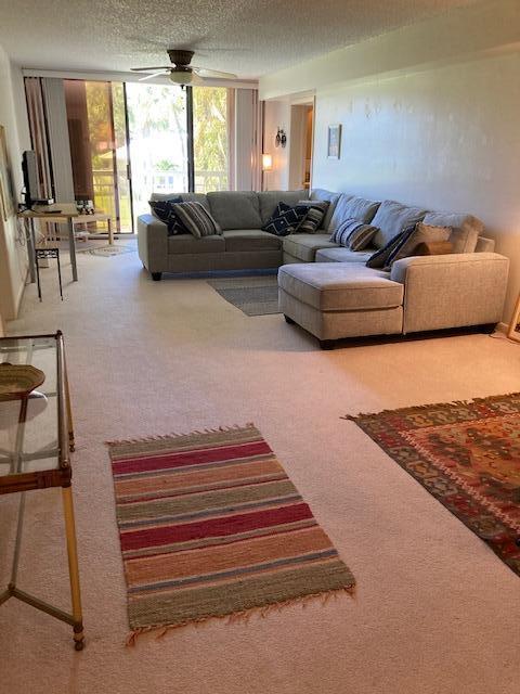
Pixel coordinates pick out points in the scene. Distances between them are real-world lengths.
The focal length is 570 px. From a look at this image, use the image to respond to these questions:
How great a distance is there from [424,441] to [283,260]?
3812 mm

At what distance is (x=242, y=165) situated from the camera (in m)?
9.05

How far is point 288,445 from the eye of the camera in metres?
2.69

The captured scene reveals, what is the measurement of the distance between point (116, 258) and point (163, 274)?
1232mm

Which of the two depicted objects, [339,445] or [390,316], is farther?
[390,316]

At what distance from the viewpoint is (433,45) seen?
467 cm

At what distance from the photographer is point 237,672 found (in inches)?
60.1

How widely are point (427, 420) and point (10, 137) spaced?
540 cm

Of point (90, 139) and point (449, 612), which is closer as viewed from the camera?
point (449, 612)

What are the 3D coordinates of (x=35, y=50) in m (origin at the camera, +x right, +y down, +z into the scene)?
(-2.47, -3.26, 6.26)

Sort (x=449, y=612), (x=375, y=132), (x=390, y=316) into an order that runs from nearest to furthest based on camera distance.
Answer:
(x=449, y=612)
(x=390, y=316)
(x=375, y=132)

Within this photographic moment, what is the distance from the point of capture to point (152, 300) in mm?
5184

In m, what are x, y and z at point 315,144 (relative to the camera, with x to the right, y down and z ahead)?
(0.72, -2.62, 7.39)

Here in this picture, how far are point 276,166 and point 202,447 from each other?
22.9 ft

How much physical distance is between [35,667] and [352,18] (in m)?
4.72

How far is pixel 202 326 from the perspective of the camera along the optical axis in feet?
14.5

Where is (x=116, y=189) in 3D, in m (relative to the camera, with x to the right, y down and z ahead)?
(-2.22, -2.44, 8.80)

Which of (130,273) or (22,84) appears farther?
(22,84)

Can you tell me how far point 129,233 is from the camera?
8.96 meters

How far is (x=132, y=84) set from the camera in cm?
840

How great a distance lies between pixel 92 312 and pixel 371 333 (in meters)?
2.31

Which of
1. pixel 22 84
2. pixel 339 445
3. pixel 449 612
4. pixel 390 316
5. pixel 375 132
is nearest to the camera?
pixel 449 612

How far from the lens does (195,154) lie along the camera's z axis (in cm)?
903
